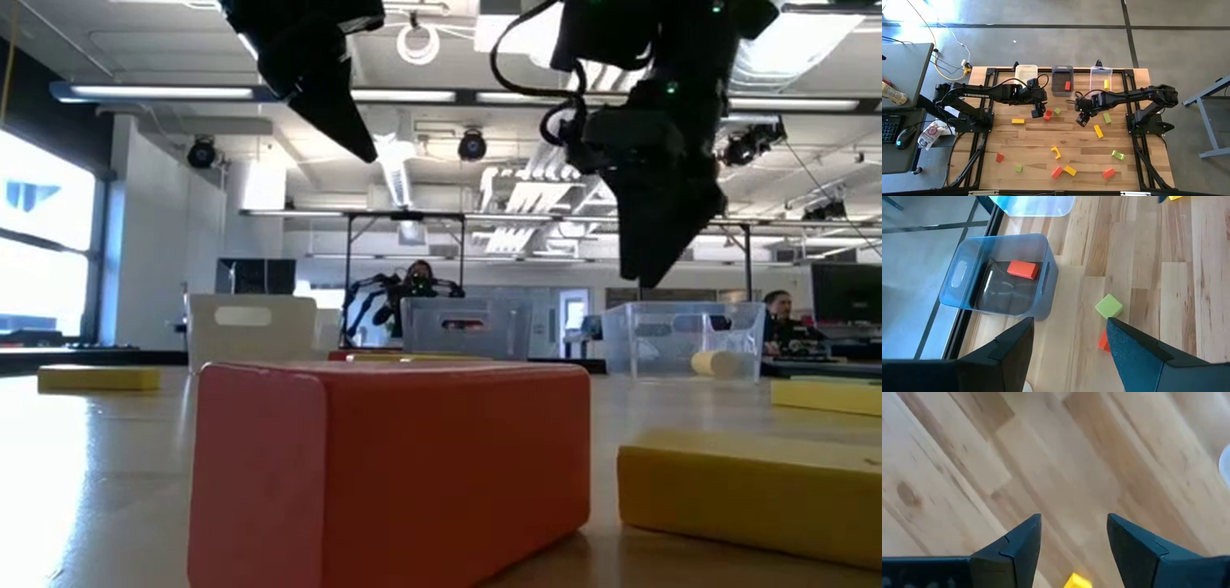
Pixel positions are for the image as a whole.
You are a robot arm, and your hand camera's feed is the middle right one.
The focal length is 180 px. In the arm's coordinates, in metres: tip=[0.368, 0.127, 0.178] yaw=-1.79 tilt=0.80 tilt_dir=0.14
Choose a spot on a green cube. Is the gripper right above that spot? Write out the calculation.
Green cube: at (1109, 306)
Spot straight below the gripper: (1103, 349)
Error right in the picture ≈ 0.015 m
Error up in the picture ≈ 0.063 m
Picture right, in the arm's axes = (cos(yaw), sin(yaw)) = (cos(-1.79), sin(-1.79)) = (-0.217, -0.976)
Picture up, in the arm's axes = (-sin(yaw), cos(yaw)) = (0.976, -0.217)
Move = error right × picture right + error up × picture up = 0.015 × (-0.217, -0.976) + 0.063 × (0.976, -0.217) = (0.058, -0.028) m
New position = tip + move = (0.368, 0.127) + (0.058, -0.028) = (0.426, 0.099) m
Length of the move = √(0.058² + (-0.028)²) = 0.064 m
Lined up (within 0.02 m)? 0.064 ≥ 0.02, so no
